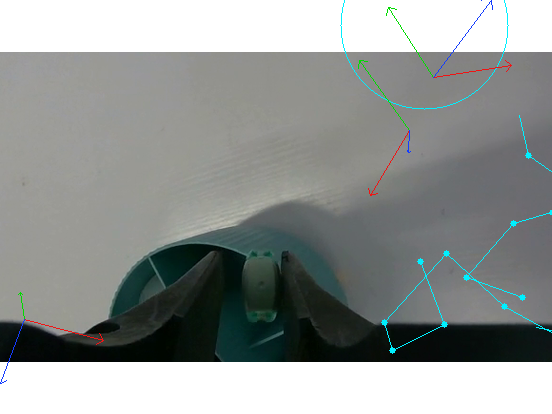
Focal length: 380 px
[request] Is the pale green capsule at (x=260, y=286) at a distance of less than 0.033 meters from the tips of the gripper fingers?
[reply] yes
